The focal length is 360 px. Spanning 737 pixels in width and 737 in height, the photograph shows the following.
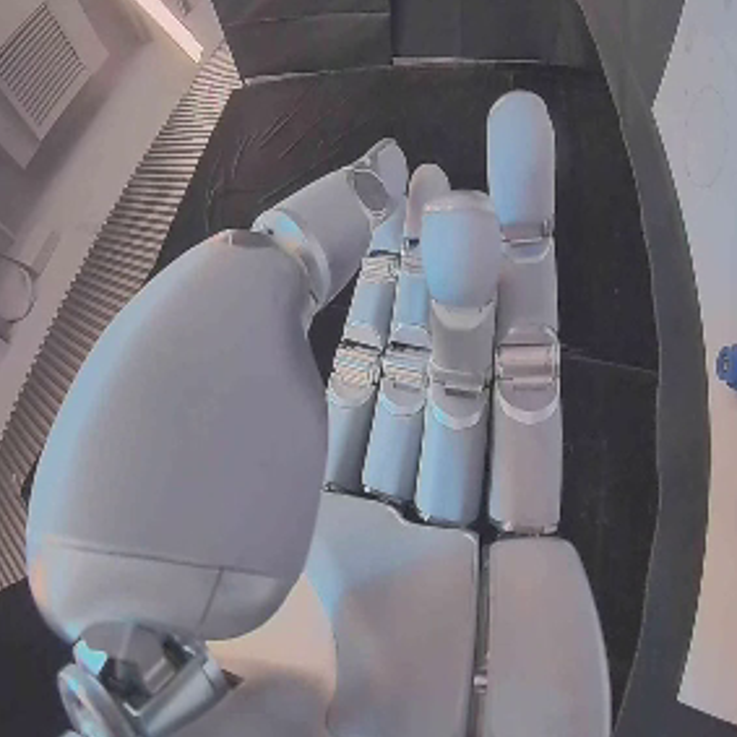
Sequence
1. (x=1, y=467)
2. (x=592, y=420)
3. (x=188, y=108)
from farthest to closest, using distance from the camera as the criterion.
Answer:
(x=188, y=108) > (x=1, y=467) > (x=592, y=420)

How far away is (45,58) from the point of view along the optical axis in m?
0.894

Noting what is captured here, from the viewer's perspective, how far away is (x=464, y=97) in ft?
3.000

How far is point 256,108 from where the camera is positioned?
3.616 feet

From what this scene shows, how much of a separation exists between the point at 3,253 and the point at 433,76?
6.139ft

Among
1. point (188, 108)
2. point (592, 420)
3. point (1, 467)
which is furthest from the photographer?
point (188, 108)

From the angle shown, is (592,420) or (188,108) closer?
(592,420)

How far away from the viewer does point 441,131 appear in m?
0.894

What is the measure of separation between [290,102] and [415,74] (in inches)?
17.55

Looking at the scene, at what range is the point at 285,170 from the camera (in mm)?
961

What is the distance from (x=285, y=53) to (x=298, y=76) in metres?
0.093

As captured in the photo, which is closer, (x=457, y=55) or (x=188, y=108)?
(x=457, y=55)

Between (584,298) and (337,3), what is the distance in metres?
1.014

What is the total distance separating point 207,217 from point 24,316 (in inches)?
38.17

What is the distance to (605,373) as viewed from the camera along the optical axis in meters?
0.691

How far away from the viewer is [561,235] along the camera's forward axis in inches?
29.65

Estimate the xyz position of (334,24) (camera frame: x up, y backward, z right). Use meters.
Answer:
(0.923, -0.955, -0.075)

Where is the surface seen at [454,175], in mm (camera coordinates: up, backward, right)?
(379, -836, 230)

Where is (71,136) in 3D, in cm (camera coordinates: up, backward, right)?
(86.4, -113.3, -142.1)

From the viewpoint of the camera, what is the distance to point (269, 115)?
1071 millimetres

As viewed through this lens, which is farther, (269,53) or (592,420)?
(269,53)

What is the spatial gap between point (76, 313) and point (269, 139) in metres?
0.919

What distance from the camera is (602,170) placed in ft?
2.530
